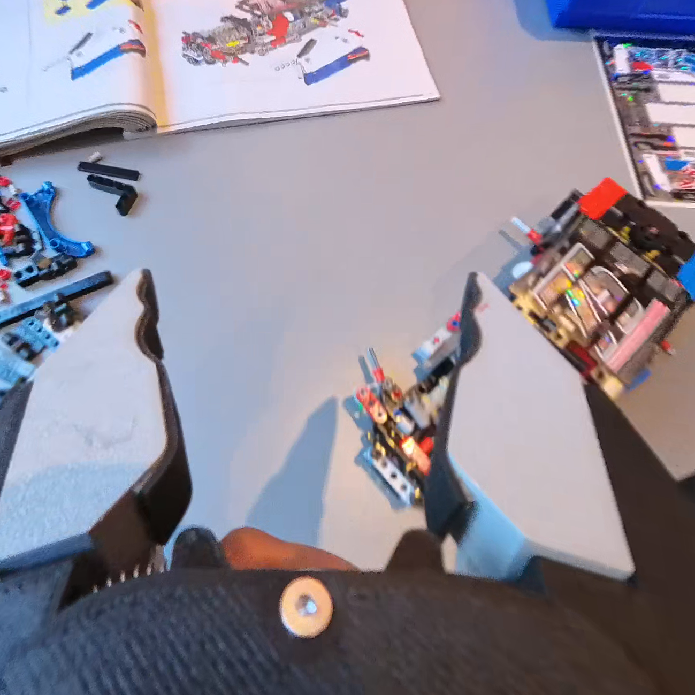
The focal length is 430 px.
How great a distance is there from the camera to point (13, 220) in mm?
287

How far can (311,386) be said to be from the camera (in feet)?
0.945

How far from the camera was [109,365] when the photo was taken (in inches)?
3.42

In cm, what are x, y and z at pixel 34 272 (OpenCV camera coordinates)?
(-21.8, -5.4, 27.7)

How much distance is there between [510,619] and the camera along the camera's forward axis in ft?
0.177

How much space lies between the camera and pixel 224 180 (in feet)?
1.060

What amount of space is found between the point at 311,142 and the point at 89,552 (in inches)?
13.65

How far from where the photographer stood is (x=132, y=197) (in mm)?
305

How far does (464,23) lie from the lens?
1.312ft

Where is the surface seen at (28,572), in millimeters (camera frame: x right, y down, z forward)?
(-42, 29, 57)

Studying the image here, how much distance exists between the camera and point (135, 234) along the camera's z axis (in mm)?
302

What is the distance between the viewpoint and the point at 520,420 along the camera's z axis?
8.3cm

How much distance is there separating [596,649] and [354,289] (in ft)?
0.883

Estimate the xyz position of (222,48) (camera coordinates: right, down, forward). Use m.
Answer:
(-0.112, -0.270, 0.352)

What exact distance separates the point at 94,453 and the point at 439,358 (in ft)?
0.797
